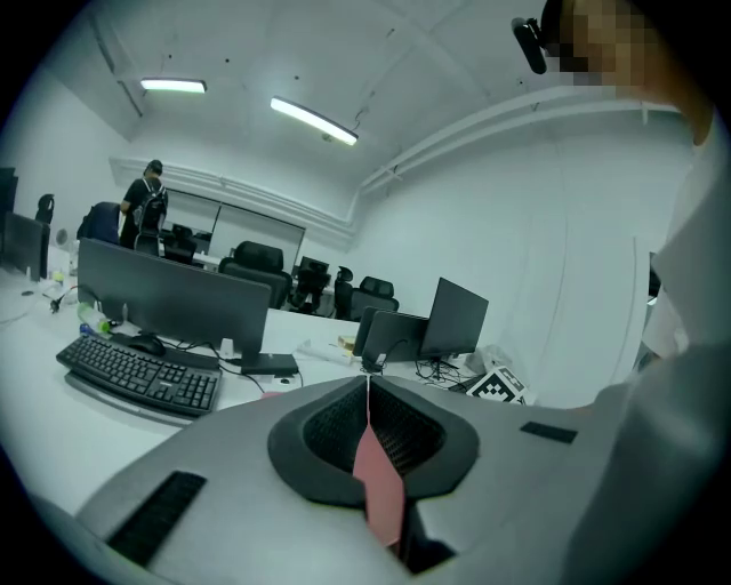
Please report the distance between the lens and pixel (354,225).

138.8 in or so.

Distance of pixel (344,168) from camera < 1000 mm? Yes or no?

No.

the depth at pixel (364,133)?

It's 81.5 in away.

